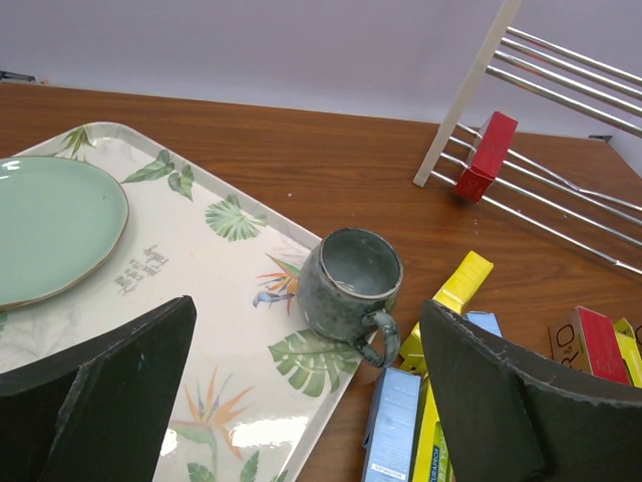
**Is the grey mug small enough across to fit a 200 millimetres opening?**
yes

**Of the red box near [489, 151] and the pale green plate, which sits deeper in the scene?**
the red box

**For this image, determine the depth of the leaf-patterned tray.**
349 millimetres

